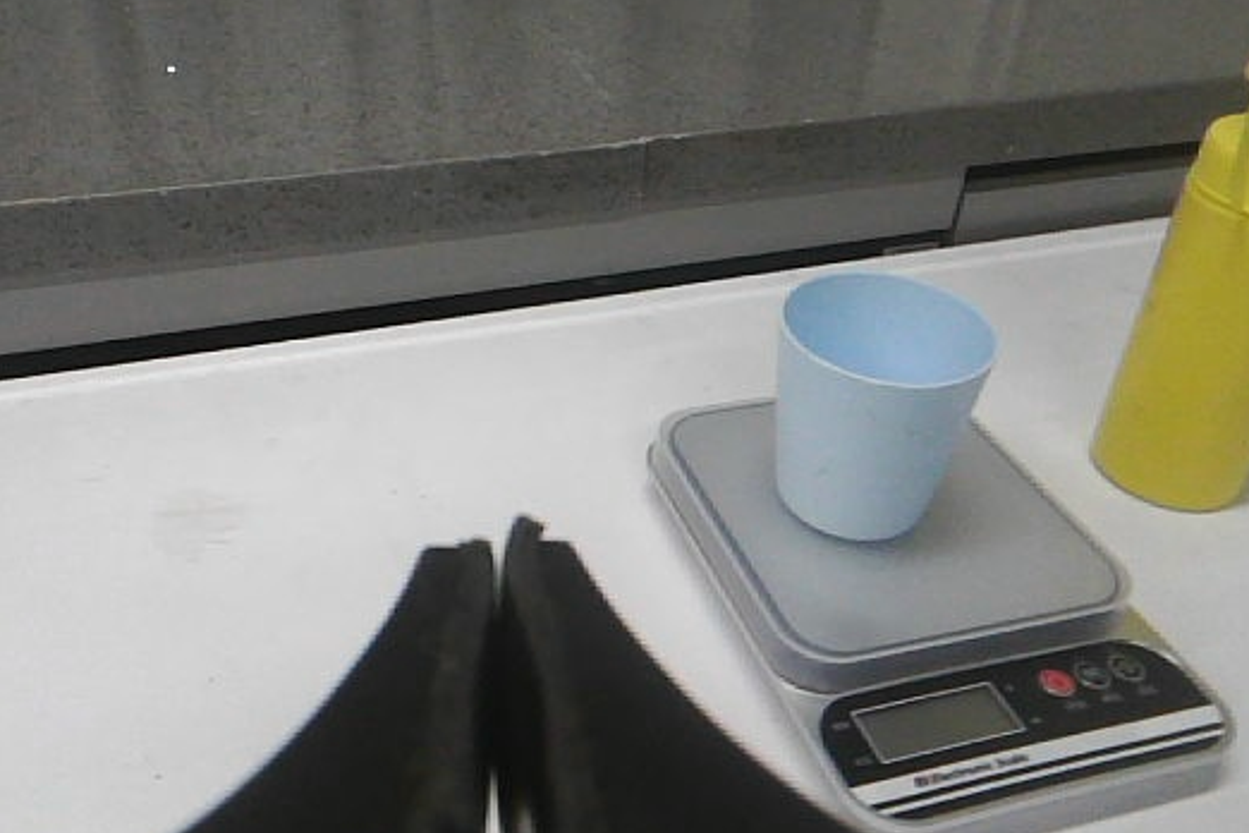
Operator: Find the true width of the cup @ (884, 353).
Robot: 66 mm
